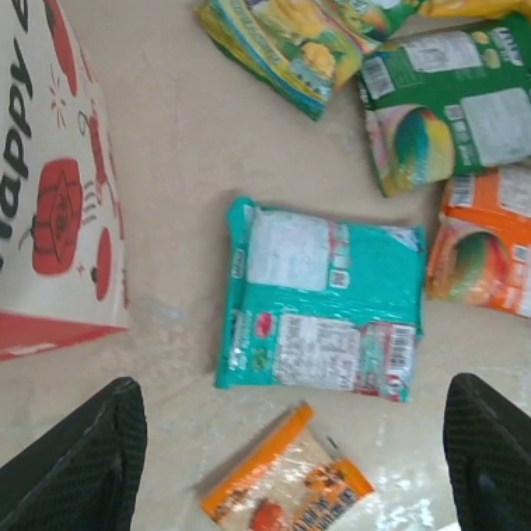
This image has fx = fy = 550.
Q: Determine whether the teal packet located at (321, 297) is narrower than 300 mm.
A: Yes.
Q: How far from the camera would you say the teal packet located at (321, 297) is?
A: 39.0 cm.
